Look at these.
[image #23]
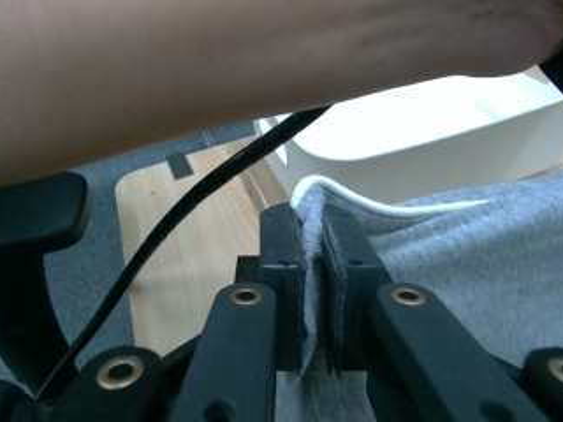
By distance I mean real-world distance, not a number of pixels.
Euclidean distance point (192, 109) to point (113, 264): 1148 mm
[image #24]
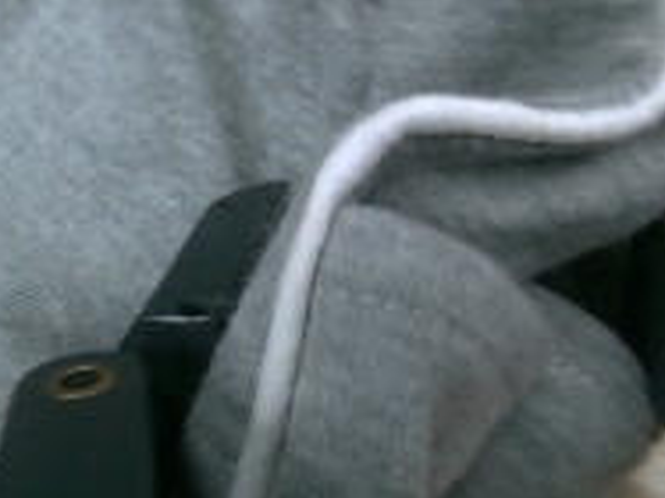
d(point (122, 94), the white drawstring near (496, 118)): 58 mm
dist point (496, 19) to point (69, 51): 66 mm
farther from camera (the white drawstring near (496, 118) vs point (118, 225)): Point (118, 225)
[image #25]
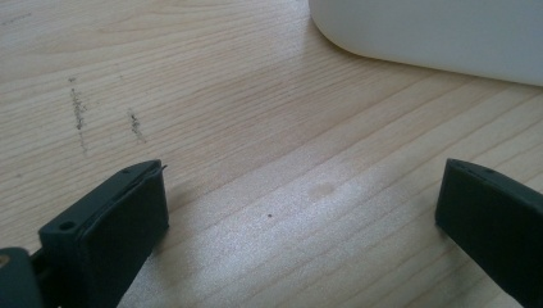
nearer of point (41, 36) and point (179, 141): Point (179, 141)
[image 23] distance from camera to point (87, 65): 122 mm
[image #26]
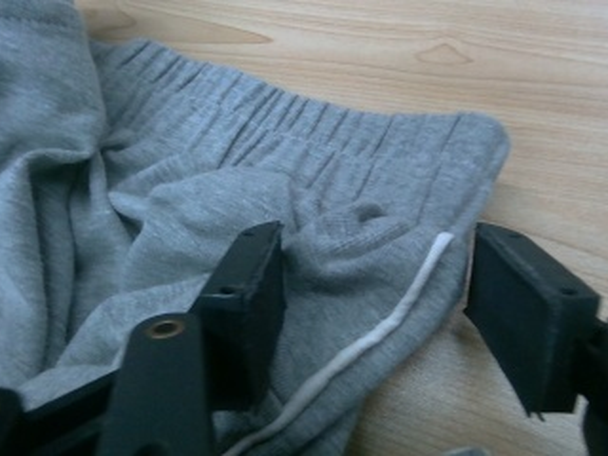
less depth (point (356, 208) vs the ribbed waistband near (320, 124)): Point (356, 208)
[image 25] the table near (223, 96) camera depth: 120 mm
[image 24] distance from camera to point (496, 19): 89 mm
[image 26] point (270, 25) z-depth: 184 mm
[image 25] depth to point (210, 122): 114 mm
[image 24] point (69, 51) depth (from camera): 118 mm
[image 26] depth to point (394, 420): 110 mm
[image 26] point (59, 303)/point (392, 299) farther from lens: Point (59, 303)
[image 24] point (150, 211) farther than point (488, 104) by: 24 mm
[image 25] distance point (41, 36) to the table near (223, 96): 101 mm
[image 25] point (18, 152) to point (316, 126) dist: 119 mm
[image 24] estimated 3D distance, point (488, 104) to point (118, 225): 52 mm
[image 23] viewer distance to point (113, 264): 1157 mm
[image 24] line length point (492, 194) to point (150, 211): 46 mm
